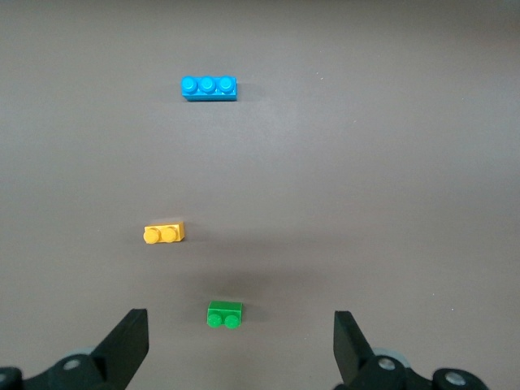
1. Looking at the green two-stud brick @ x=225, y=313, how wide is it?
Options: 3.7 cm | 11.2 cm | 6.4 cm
6.4 cm
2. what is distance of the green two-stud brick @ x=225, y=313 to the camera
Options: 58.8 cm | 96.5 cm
58.8 cm
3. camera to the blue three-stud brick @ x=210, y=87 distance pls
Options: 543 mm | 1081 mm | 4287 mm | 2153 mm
543 mm
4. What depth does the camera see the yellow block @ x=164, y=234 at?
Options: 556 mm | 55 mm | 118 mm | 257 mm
556 mm
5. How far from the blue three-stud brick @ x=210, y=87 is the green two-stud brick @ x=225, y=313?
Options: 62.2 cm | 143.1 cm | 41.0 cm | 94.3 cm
41.0 cm
